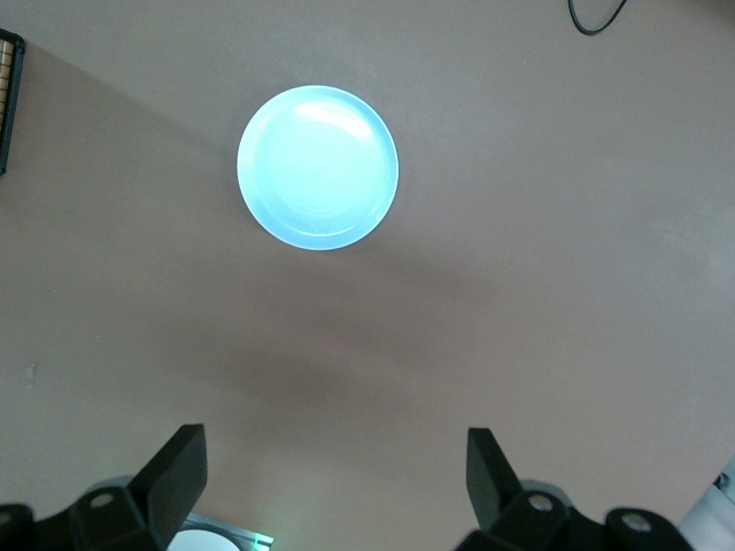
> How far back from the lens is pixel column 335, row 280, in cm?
56.4 centimetres or so.
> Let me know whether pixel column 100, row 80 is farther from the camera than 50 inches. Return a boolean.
False
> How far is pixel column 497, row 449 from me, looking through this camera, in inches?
It's about 5.1 inches away.
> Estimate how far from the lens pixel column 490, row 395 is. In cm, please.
Depth: 61.5 centimetres.
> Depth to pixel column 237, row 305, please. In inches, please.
It's 22.5 inches away.
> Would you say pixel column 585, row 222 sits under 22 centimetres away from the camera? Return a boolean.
False
